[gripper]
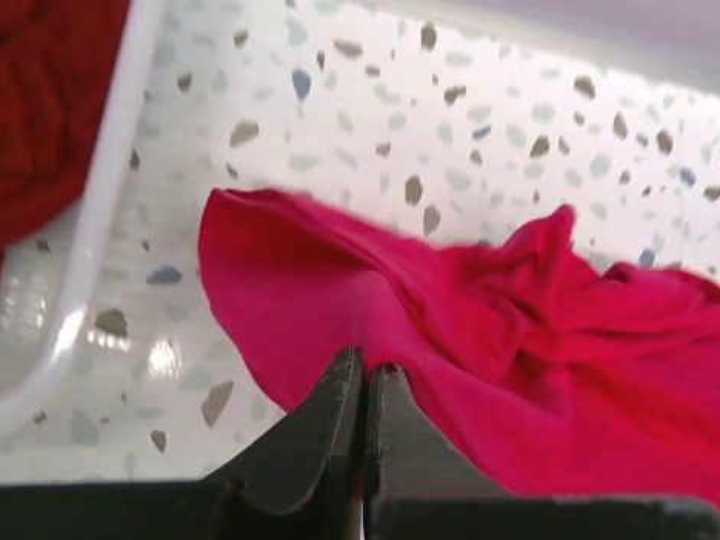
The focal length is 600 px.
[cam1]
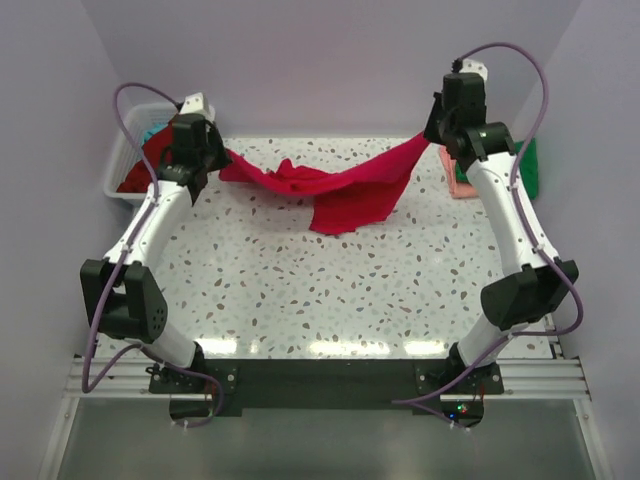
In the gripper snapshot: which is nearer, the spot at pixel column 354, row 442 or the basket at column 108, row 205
The spot at pixel column 354, row 442

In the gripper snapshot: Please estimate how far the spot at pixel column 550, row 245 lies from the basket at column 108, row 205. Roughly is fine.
10 in

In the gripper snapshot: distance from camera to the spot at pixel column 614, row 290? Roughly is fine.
14 in

